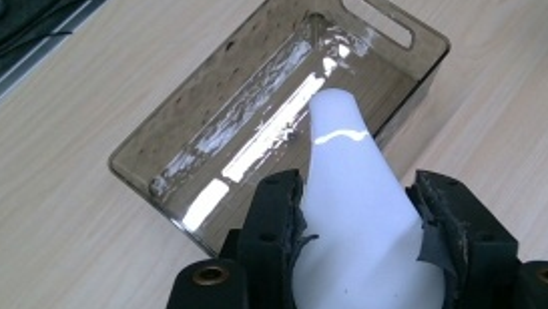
Find the empty bin. Give the pixel, then the depth in millimetres. If it isn't there, say "can't see it".
143,157, 392 mm
From the camera's point of view, is the spot at pixel 526,221 more than 700 mm away? (Y/N)
N
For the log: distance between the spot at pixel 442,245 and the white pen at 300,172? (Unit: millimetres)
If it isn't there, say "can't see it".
can't see it
